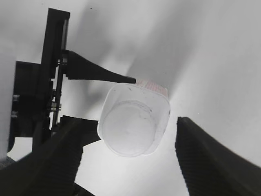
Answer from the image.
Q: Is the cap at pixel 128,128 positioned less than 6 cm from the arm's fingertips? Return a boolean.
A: true
